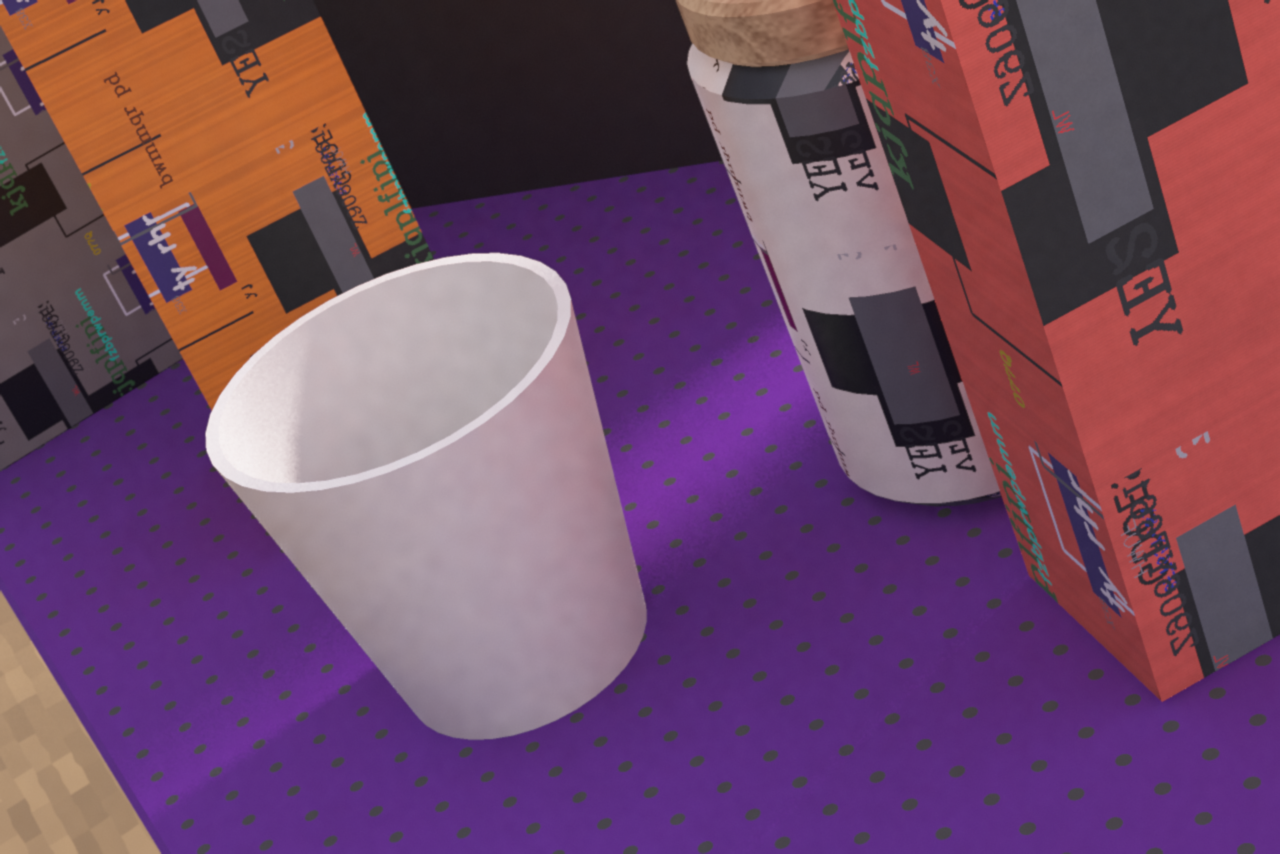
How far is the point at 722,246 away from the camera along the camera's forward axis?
2.307 ft

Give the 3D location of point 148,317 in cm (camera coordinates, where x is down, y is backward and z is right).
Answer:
(-3.4, -75.6, -15.3)

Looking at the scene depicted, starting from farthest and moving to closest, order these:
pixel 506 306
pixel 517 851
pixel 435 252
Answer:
pixel 435 252
pixel 506 306
pixel 517 851

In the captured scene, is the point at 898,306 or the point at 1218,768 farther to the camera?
the point at 898,306

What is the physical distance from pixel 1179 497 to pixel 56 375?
40.0 cm

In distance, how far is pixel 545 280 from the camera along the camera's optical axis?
21.27 inches

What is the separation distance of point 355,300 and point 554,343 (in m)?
0.07

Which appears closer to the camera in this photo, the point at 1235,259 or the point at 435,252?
the point at 1235,259

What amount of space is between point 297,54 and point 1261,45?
0.834 ft

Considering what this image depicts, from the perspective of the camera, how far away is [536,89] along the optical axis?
0.75 m

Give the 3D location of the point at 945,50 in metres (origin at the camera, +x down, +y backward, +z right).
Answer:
(-0.064, -0.413, 0.052)

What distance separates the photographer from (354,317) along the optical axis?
0.57 m

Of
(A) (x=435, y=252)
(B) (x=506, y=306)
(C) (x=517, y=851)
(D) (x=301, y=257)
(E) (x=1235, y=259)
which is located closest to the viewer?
(E) (x=1235, y=259)

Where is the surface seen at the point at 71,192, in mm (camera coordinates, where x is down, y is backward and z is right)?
(-71, -730, -171)

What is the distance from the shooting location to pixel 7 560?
27.61 inches

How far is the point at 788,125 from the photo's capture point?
50.5 cm

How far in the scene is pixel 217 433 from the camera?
53.6 centimetres

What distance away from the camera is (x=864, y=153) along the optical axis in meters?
0.51

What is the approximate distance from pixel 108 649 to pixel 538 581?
0.17 meters

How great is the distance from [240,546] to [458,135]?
0.574 ft

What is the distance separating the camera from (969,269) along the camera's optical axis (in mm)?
462

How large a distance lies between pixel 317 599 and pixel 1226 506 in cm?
25.3

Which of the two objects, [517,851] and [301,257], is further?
[301,257]
